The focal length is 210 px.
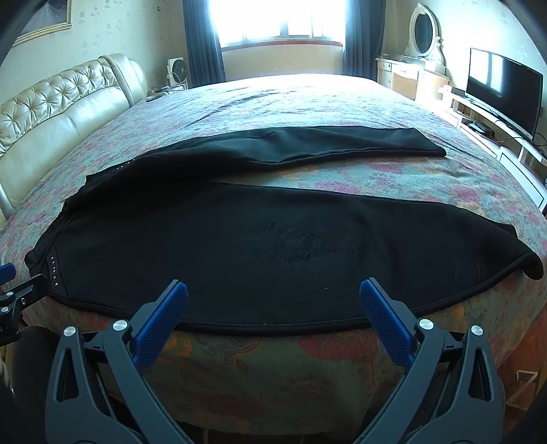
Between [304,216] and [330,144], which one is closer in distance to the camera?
[304,216]

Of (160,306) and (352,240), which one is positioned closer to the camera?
(160,306)

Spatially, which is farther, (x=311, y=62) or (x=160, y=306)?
(x=311, y=62)

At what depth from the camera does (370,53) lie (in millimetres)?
2061

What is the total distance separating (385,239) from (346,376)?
0.14 meters

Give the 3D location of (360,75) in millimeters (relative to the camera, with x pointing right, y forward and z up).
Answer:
(1271, 2348, 2144)

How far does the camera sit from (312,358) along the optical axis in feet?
0.45

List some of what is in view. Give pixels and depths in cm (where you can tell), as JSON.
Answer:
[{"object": "small fan", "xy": [178, 69], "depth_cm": 202.7}, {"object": "TV", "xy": [503, 81]}, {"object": "oval mirror", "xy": [422, 37]}]

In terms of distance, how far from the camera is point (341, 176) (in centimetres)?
30.0

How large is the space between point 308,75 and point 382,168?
1364 mm

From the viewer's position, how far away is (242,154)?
0.31 m

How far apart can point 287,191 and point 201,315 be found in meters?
0.18

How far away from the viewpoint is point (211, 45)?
6.823 feet

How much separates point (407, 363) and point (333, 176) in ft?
0.91

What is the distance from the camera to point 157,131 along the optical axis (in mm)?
580

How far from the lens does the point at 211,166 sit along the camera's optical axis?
0.30 meters

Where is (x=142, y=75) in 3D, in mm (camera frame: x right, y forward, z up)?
(-1228, 1319, 1362)

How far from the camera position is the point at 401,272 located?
0.17 metres
